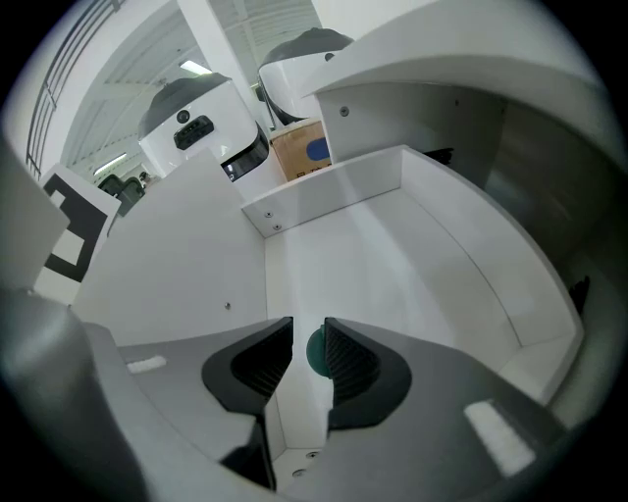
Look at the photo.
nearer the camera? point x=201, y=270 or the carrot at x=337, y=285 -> No carrot in view, so I can't say.
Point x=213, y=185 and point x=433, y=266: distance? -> That's roughly 29.9 cm.
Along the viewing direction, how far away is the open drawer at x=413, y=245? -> 17.8 cm.
